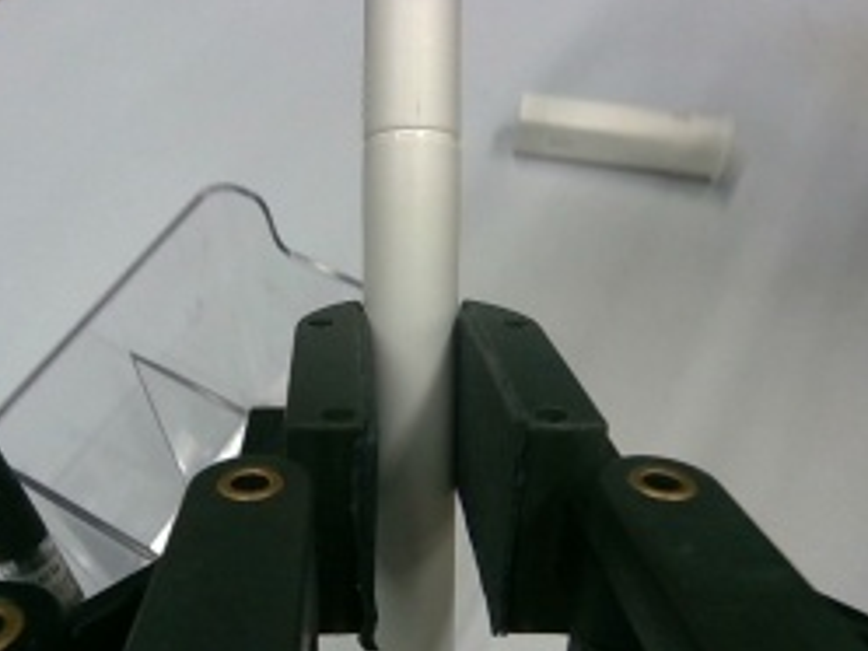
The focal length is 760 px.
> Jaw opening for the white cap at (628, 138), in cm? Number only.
2.4
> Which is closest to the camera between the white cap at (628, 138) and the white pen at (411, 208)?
white pen
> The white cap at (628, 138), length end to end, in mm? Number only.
87
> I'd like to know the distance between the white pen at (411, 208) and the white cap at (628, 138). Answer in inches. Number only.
10.7
